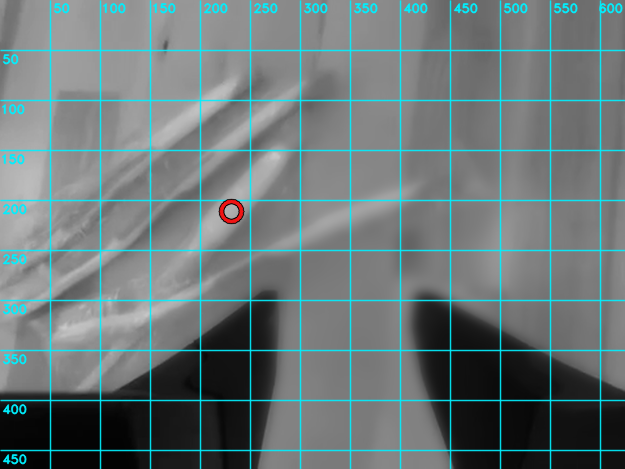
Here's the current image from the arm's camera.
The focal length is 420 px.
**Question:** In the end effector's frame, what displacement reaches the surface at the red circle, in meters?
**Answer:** 0.043 m to the left, 0.001 m up and 0.078 m forward to get there.

